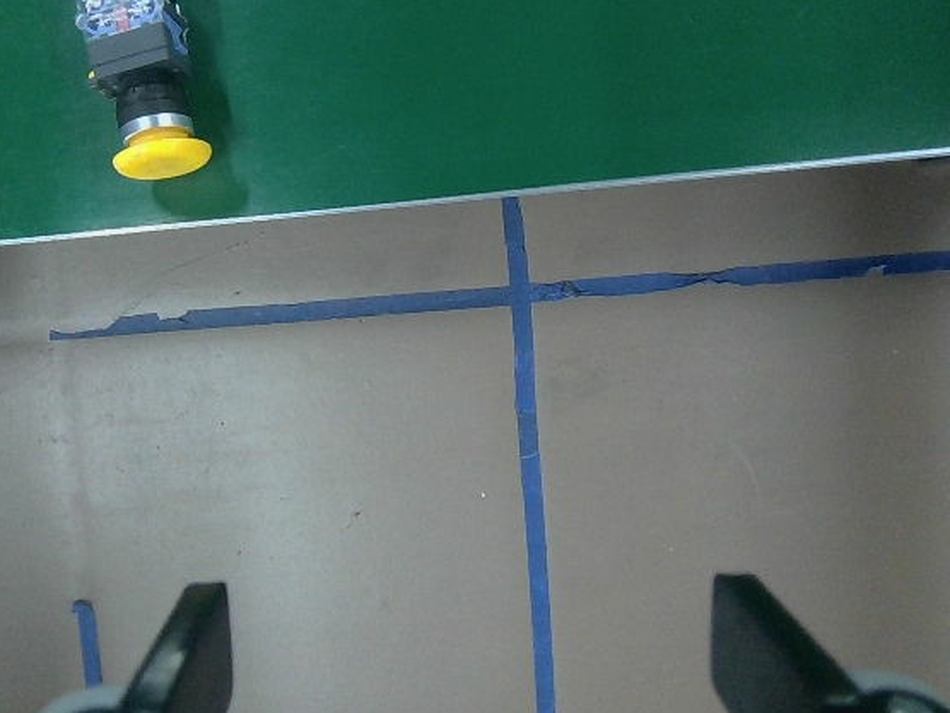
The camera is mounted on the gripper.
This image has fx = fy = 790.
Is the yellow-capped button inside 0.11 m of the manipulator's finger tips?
No.
